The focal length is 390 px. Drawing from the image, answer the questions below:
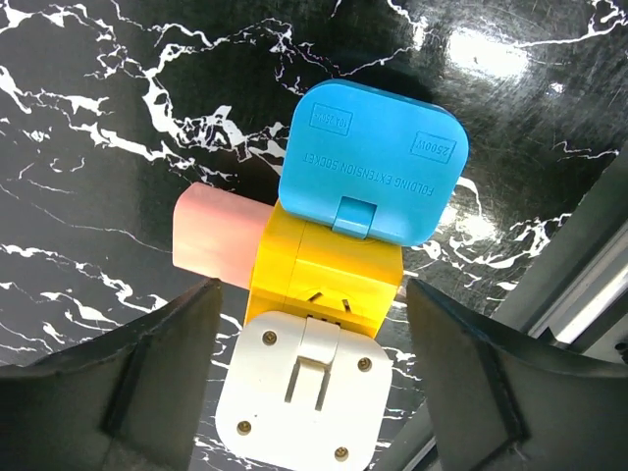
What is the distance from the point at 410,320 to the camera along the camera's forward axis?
146mm

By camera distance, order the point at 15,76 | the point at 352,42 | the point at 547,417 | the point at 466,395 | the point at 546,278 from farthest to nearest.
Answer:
the point at 546,278 → the point at 15,76 → the point at 352,42 → the point at 466,395 → the point at 547,417

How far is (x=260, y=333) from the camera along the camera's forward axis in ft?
0.50

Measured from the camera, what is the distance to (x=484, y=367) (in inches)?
3.26

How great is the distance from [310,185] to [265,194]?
61 millimetres

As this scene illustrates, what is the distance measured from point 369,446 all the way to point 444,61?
0.16 m

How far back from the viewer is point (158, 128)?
192mm

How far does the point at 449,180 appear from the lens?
142mm

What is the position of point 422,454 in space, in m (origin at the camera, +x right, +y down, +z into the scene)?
(0.093, 0.191, 0.338)

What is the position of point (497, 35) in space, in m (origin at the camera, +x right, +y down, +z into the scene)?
(0.072, -0.081, 0.151)

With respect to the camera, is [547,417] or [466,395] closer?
[547,417]

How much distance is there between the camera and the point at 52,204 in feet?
0.74

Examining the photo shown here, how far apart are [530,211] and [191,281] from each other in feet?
0.66

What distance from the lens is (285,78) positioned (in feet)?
0.56

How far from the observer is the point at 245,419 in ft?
0.49

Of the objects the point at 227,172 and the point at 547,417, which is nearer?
the point at 547,417

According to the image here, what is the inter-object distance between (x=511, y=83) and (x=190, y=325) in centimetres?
15.7

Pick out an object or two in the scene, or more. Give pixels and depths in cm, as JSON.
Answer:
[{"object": "white block", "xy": [304, 397], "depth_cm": 15.1}, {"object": "pink block", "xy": [216, 240], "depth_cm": 17.7}, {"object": "blue block", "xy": [373, 162], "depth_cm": 14.2}, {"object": "yellow cube", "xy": [329, 270], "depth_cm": 15.1}]
